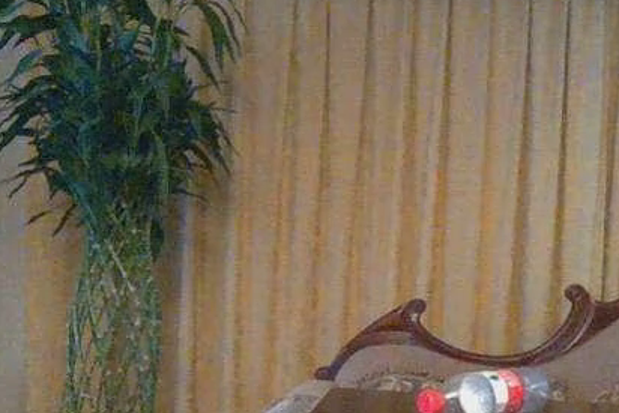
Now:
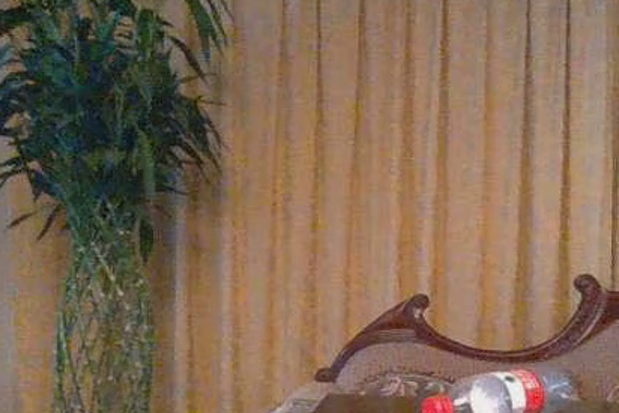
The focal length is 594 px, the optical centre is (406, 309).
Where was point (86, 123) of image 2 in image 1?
[105, 126]
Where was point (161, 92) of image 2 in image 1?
[176, 98]
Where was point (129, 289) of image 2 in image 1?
[140, 285]
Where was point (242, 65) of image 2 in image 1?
[253, 73]
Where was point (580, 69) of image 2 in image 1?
[578, 88]
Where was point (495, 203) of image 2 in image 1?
[492, 213]
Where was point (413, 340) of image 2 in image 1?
[410, 342]
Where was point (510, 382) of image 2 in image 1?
[494, 380]
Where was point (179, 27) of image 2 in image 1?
[195, 37]
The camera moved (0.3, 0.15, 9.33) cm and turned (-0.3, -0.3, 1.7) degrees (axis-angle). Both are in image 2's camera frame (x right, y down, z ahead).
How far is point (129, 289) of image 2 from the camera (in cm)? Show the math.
Match in image 1: (140, 285)
Lens distortion: small
With the camera's turn undone = (140, 285) rotated by (0.3, 0.3, -1.7) degrees = (143, 290)
Shift in x = 143 − 129 = 14 px
Pixels from centre = 143 − 406 = -263 px
Depth = (focal length × move right − pixels from centre × move ahead) ÷ shift = (594 × 0.3 − (-263) × 9.33) ÷ 14 = (178.2 − (-2453.79)) ÷ 14 = 2631.99 ÷ 14 = 188.0 cm
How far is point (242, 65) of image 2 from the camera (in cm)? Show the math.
Match in image 1: (253, 73)
Lens distortion: small
With the camera's turn undone = (253, 73) rotated by (0.3, 0.3, -1.7) degrees = (249, 74)
Shift in y = 74 − 65 = 9 px, too small to triangulate
Estimated depth ≈ 248.8 cm
